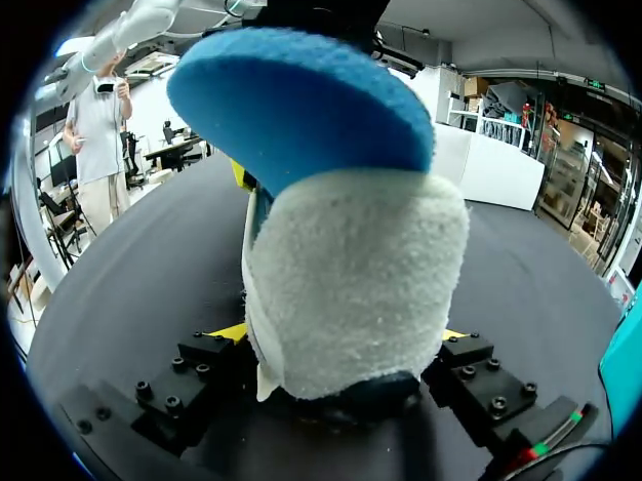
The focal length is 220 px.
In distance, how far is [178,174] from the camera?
0.475m

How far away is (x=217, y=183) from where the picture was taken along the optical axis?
386mm

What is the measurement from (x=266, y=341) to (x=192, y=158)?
537.1 centimetres

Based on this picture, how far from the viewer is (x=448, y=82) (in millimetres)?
3192

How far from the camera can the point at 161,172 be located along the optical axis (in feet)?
6.386

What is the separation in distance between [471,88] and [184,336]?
526.7 centimetres

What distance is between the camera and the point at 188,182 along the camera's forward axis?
0.408 m

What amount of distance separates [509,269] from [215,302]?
0.310 metres

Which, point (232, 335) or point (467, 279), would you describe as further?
point (467, 279)

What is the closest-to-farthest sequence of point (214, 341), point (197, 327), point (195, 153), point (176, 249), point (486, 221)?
1. point (214, 341)
2. point (197, 327)
3. point (176, 249)
4. point (486, 221)
5. point (195, 153)

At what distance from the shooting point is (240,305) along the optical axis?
0.146m

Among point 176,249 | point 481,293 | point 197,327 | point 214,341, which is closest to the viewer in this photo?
point 214,341

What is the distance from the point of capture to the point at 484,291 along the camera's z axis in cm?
15.8

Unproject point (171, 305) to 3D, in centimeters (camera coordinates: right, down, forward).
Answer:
(-12.3, 5.1, 13.9)

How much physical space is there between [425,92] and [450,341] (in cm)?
509.6

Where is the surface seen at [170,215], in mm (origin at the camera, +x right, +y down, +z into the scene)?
(-230, -38, 270)

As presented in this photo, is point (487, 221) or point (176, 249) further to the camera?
point (487, 221)

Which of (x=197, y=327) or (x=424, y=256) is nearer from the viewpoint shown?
(x=424, y=256)

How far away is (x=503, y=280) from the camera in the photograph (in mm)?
170

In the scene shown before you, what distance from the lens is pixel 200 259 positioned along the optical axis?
0.189 m

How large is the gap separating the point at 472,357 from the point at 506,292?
164mm

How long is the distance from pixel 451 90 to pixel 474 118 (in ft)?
3.071

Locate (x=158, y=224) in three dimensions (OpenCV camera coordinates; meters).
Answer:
(-0.239, -0.025, 0.249)
